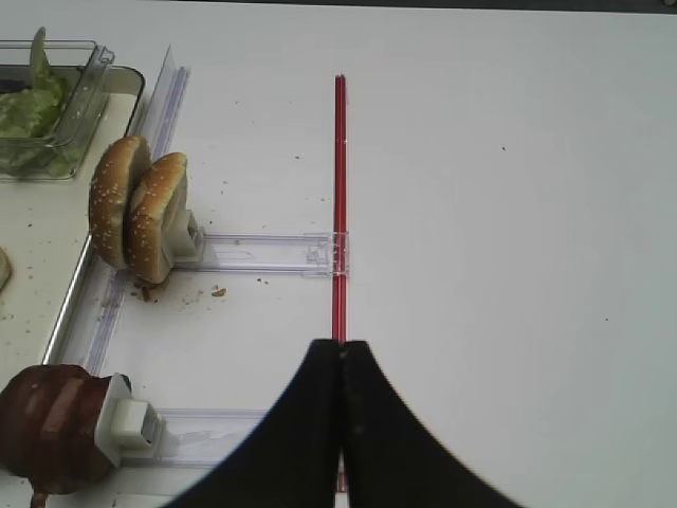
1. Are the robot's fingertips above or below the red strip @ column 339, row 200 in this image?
below
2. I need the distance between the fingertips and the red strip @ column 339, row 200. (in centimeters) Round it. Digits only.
28
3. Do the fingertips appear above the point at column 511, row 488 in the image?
yes
